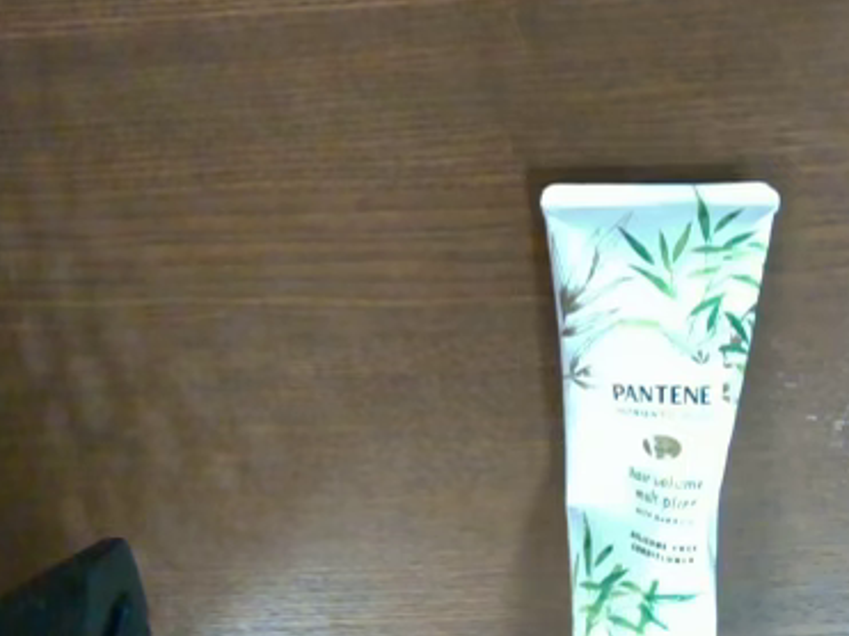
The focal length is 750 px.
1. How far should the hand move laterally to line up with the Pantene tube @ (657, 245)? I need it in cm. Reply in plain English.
My estimate is 4.6 centimeters right.
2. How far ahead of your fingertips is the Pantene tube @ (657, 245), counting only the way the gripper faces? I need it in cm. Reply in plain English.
Approx. 15.3 centimeters.
